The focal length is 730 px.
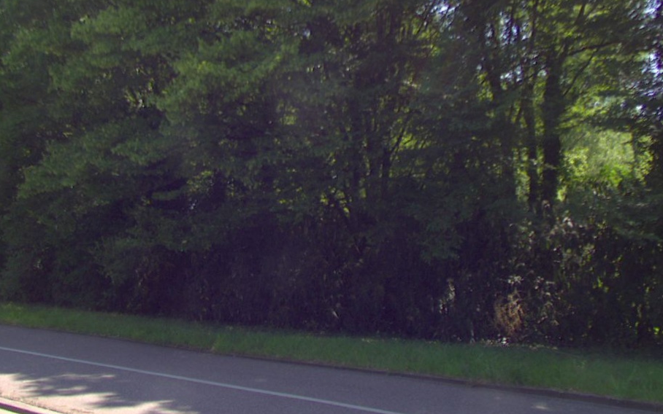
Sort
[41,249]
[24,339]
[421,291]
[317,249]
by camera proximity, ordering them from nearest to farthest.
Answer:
1. [24,339]
2. [421,291]
3. [317,249]
4. [41,249]

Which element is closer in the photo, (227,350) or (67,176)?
(227,350)

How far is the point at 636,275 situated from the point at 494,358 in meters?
6.05

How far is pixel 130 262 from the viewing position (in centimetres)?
2121

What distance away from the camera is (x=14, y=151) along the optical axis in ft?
78.9

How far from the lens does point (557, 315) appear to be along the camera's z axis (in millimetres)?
15620

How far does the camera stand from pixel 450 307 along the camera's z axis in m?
15.7

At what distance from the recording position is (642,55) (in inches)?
489

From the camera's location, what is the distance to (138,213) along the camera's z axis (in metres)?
18.8

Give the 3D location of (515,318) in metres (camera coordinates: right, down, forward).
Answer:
(3.80, 2.29, 15.80)

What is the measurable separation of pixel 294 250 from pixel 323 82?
749cm

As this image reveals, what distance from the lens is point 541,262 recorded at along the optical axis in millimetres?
17145

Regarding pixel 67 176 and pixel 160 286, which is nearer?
pixel 67 176

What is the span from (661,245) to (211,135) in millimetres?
8338

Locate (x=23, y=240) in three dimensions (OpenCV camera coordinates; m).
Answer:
(-10.64, 1.13, 24.11)

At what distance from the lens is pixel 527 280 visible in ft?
53.4

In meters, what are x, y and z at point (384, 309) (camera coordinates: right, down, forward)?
(1.17, 2.28, 16.80)

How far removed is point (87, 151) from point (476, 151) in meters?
8.09

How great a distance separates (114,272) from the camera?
1954 centimetres

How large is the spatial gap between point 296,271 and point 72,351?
787 centimetres

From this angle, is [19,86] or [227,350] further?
[19,86]

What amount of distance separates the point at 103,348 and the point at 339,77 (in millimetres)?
6029

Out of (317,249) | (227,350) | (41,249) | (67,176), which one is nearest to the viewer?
(227,350)
